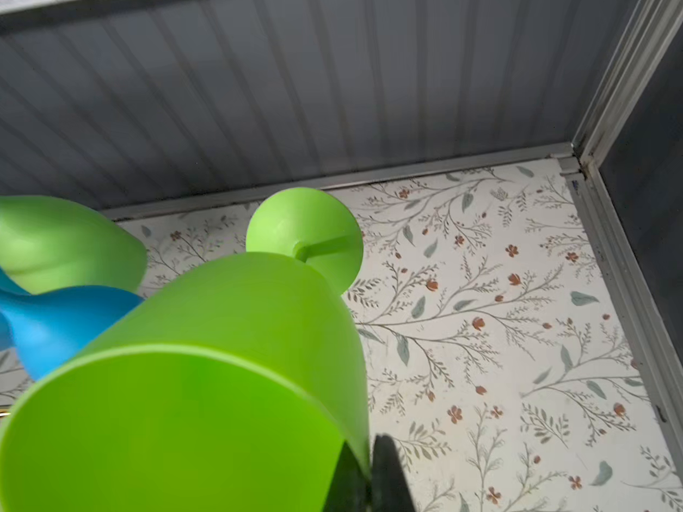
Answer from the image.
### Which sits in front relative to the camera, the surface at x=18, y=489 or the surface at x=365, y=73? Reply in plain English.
That's the surface at x=18, y=489.

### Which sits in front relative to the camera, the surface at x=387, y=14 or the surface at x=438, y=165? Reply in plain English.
That's the surface at x=387, y=14.

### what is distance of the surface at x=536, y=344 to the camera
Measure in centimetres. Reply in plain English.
It's 42.1 cm away.

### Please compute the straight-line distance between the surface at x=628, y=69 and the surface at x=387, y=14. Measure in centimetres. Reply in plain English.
Approximately 30.6 cm.

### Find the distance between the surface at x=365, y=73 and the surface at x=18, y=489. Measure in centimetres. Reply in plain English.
approx 46.9 cm

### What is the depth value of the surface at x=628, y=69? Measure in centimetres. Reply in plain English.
Close to 42.1 cm.

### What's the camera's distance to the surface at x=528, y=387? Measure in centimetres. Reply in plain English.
Maybe 40.4 cm.

